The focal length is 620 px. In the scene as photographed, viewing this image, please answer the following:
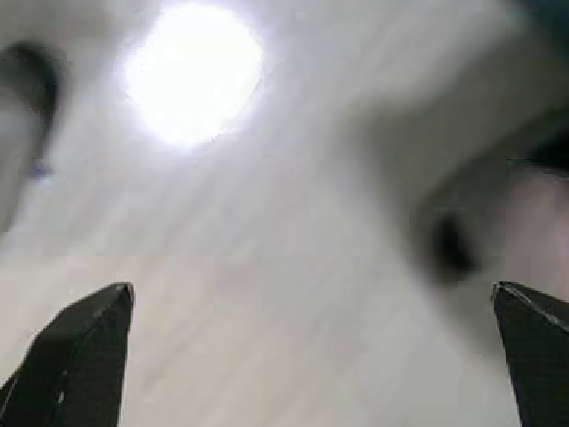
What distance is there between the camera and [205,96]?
1.852 feet

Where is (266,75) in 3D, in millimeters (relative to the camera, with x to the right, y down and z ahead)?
(-17, -127, 573)

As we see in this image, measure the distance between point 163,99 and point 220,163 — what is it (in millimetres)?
80

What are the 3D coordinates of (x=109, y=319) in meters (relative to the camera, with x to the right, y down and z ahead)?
(-0.028, 0.017, 0.096)

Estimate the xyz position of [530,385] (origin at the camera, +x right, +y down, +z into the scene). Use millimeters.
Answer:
(40, 28, 101)

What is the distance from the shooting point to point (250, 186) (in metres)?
0.603

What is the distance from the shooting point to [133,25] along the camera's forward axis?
1.736 feet

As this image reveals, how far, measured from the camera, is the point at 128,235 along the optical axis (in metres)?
0.585

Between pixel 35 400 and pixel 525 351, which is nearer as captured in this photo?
pixel 35 400

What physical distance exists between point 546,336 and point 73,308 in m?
0.074

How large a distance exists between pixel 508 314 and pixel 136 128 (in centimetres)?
48.6

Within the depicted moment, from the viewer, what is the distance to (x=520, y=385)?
0.348 ft

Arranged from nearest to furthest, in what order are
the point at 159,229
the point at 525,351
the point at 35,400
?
1. the point at 35,400
2. the point at 525,351
3. the point at 159,229

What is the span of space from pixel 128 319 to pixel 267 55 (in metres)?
0.485

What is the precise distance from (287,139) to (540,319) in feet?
1.670

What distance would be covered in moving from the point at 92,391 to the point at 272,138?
0.516 metres

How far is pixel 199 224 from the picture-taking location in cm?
60.1

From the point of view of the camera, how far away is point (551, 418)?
93 millimetres

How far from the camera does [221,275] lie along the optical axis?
0.624 meters

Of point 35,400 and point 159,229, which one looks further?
point 159,229

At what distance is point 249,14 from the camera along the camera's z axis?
1.809 ft

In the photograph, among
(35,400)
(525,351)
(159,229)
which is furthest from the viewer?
(159,229)
